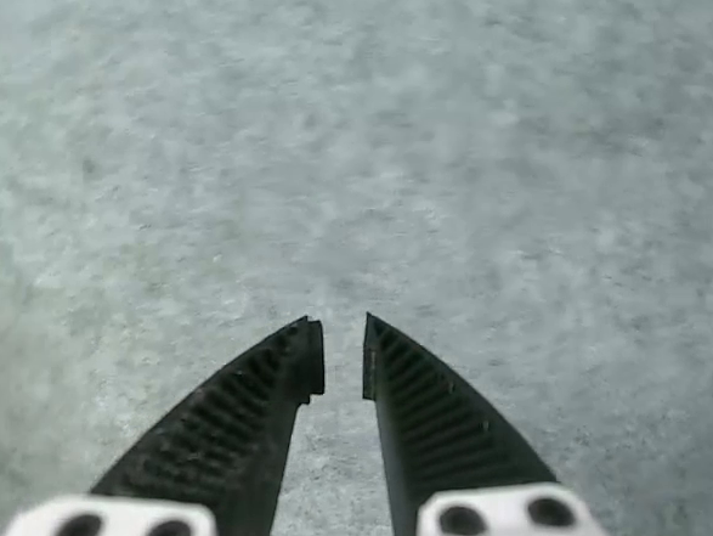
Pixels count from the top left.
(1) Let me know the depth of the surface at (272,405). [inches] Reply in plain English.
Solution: In camera coordinates, the surface at (272,405) has a depth of 4.1 in.
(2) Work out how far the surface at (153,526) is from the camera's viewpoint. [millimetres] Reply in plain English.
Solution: The distance between the lens and the surface at (153,526) is 73 mm.
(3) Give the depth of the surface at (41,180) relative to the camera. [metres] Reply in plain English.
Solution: The surface at (41,180) lies at roughly 0.240 m from the camera.
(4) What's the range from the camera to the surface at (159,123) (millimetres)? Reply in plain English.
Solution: From where the picture was taken, the surface at (159,123) is about 230 mm away.
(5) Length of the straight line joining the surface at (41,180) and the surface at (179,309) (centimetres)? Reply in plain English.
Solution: The 3D distance between the surface at (41,180) and the surface at (179,309) comes to 8.1 cm.
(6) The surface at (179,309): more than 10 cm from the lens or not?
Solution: Yes
